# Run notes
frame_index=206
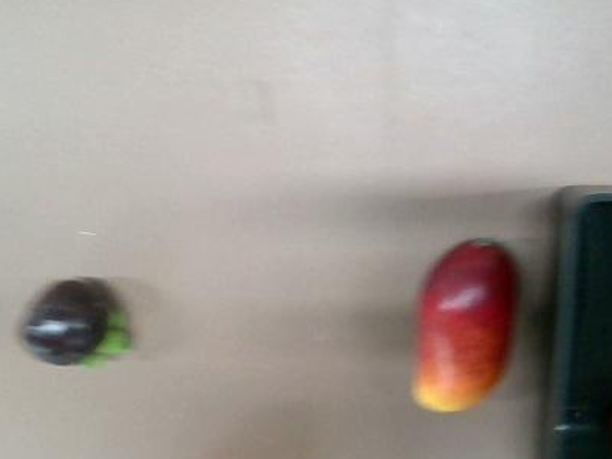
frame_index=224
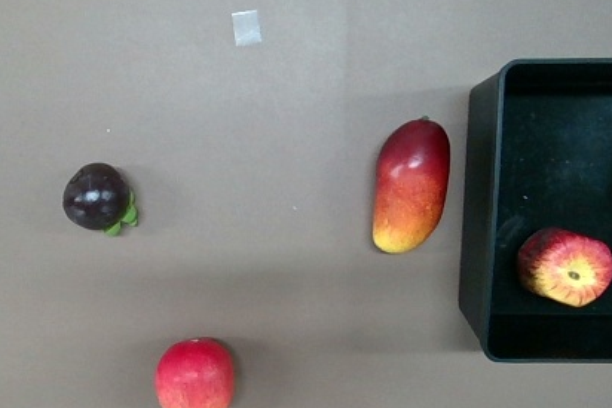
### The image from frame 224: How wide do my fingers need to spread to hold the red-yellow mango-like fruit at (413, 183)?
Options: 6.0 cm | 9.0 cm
6.0 cm

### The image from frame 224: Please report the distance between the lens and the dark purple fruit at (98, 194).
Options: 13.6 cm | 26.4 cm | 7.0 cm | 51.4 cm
51.4 cm

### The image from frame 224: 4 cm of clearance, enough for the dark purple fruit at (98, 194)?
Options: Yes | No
No

